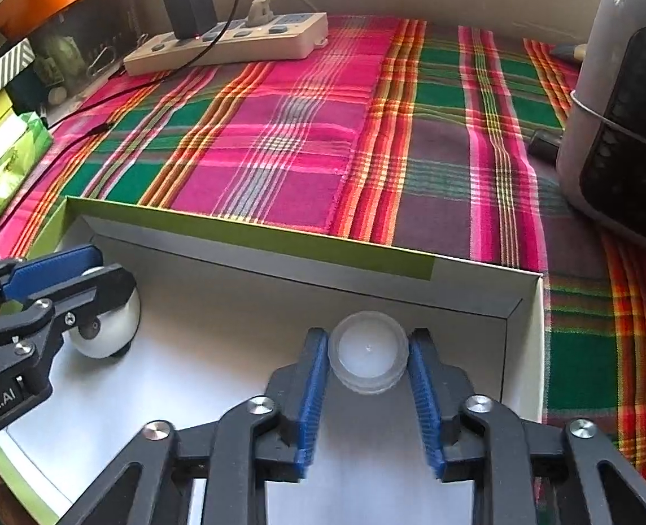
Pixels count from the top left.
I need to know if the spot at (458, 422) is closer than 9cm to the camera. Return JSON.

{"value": true}

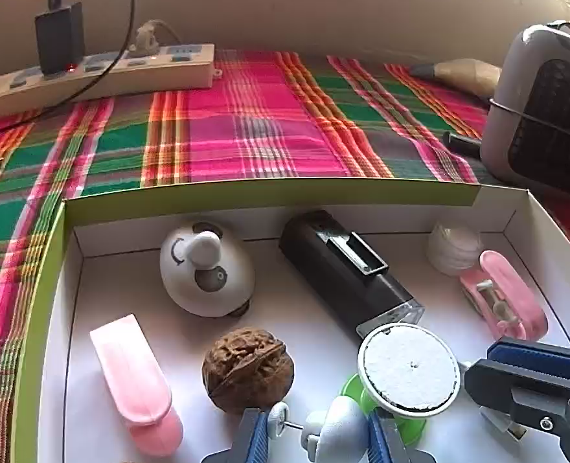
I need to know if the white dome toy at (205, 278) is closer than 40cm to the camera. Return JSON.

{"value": true}

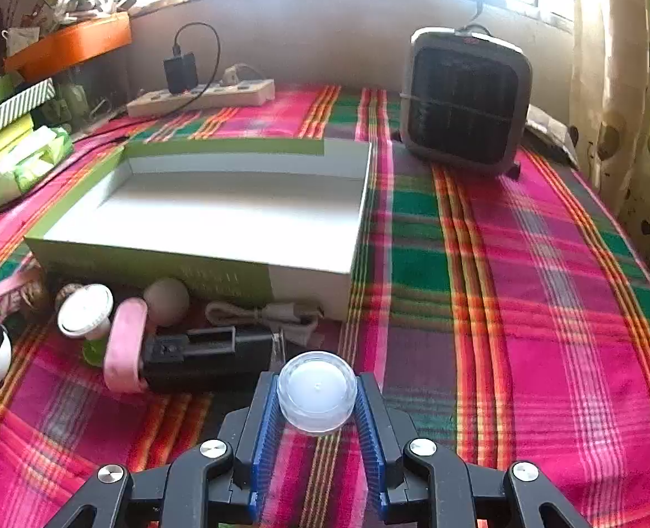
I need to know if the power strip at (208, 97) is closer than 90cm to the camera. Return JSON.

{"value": true}

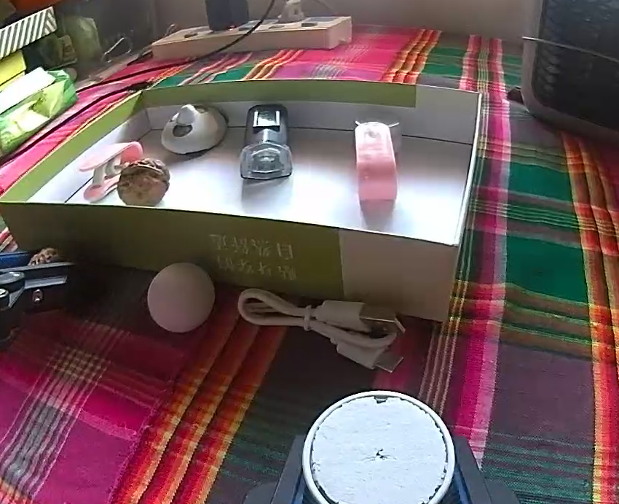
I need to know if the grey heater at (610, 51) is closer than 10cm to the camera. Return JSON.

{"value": false}

